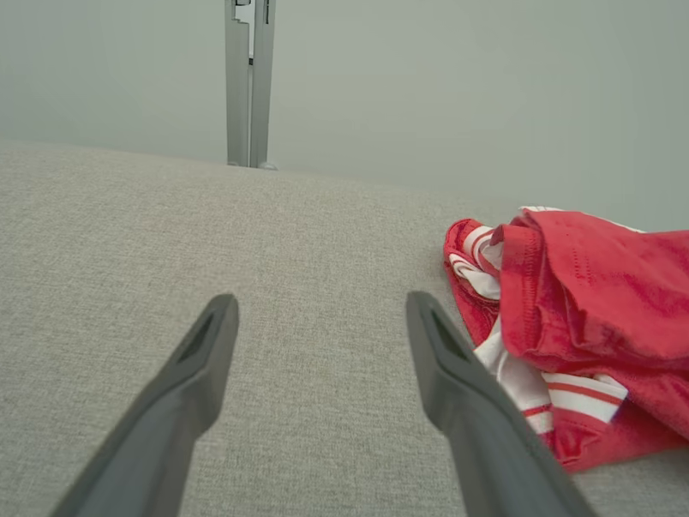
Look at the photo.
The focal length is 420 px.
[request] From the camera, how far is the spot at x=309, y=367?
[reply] 22.3 cm
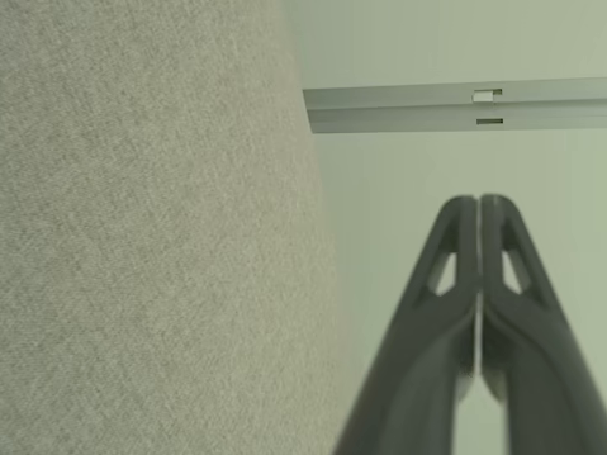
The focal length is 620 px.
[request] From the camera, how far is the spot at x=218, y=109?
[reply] 31.3 cm
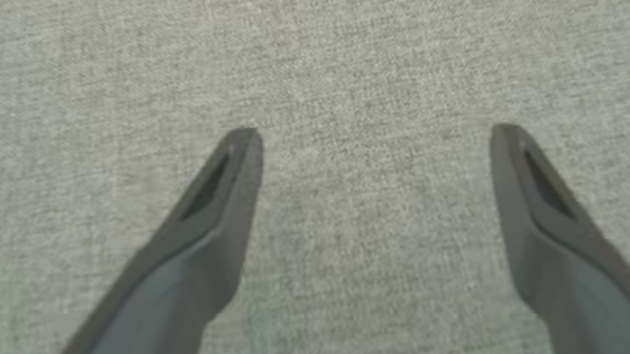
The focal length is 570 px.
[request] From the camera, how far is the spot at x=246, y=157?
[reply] 9.7 cm
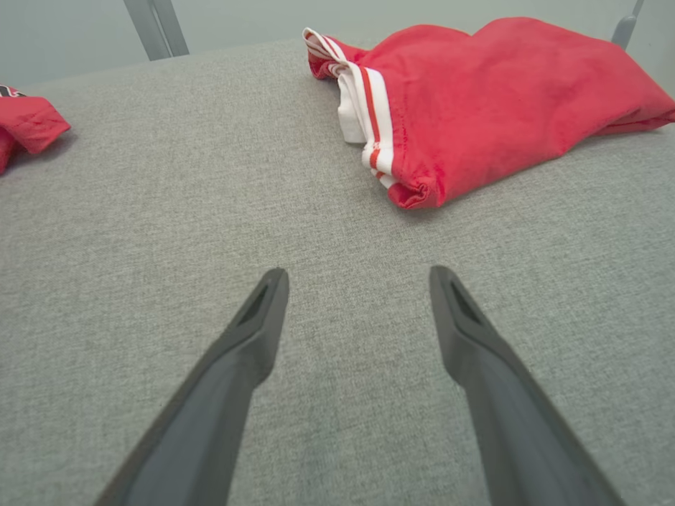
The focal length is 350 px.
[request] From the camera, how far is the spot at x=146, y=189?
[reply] 20.2 cm
